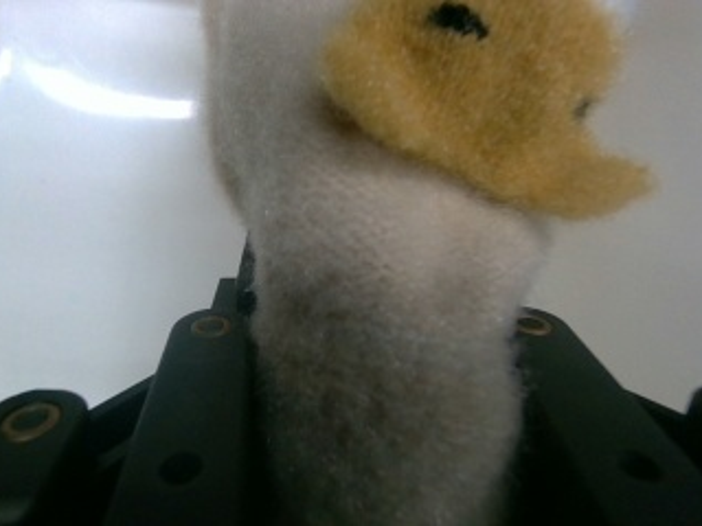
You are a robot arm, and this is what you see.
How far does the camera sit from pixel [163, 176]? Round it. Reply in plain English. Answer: The estimated depth of pixel [163, 176] from the camera is 17 cm.
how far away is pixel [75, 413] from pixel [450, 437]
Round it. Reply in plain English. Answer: As the crow flies, pixel [450, 437] to pixel [75, 413] is 5 cm.
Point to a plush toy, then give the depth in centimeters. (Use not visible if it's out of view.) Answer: [393, 329], 7 cm
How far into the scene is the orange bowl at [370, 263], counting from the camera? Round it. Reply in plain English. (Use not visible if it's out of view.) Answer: not visible
